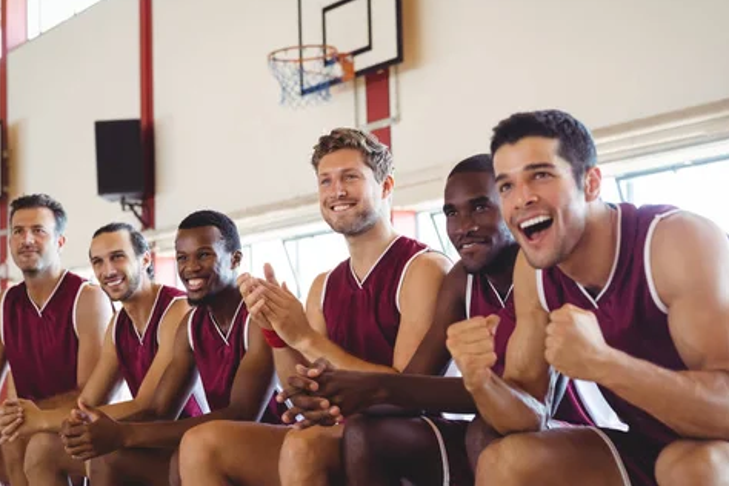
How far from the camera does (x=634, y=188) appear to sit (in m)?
6.21

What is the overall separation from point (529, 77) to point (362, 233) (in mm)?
3519

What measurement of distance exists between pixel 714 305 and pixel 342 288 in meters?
1.34

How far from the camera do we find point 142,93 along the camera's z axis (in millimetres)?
9425

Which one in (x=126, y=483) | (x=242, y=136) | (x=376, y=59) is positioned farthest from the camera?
(x=242, y=136)

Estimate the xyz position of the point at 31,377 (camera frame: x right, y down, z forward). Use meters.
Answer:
(-1.28, 0.52, 3.97)

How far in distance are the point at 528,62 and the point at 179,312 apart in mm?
3406

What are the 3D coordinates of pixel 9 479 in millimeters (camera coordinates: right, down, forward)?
(-1236, 823, 3584)

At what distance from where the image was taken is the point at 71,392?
12.6 feet

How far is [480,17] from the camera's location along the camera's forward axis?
6515mm

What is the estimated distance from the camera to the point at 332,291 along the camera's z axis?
2.97 m

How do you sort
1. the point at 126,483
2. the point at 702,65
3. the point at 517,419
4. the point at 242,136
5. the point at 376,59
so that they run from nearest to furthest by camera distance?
the point at 517,419, the point at 126,483, the point at 702,65, the point at 376,59, the point at 242,136

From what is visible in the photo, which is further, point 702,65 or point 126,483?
point 702,65

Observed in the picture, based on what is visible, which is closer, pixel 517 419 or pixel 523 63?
pixel 517 419

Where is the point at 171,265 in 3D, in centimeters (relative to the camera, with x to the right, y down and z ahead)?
(-178, 21, 954)

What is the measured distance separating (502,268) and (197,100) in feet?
21.6

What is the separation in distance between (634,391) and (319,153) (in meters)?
1.48

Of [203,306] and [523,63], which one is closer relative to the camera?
[203,306]

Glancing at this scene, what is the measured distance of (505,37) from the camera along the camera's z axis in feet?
20.8

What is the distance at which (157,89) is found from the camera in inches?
365

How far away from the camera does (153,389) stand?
3380 millimetres

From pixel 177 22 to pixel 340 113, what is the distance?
246 cm

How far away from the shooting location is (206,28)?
8.74m
